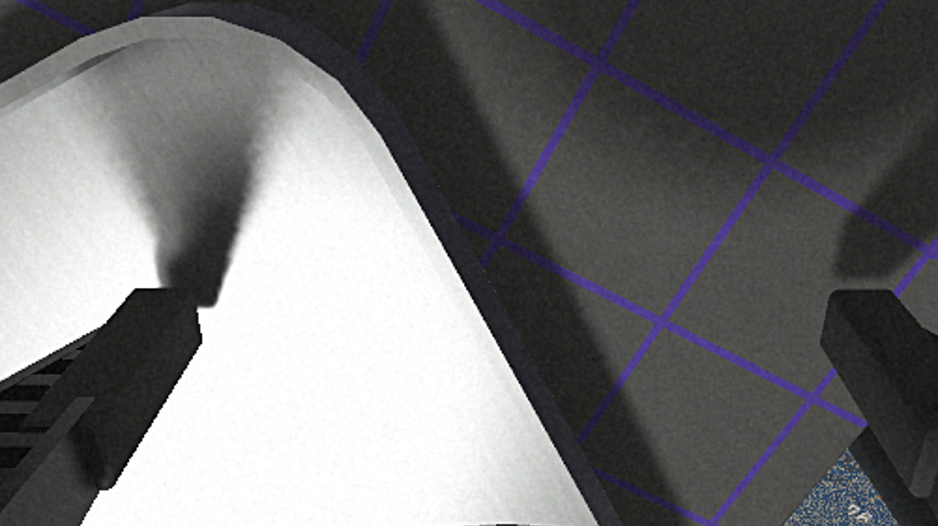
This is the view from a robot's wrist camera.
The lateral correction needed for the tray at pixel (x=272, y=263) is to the left.
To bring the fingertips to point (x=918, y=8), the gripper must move 5 cm to the right, 4 cm up and 1 cm forward.
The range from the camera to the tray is 12 cm.
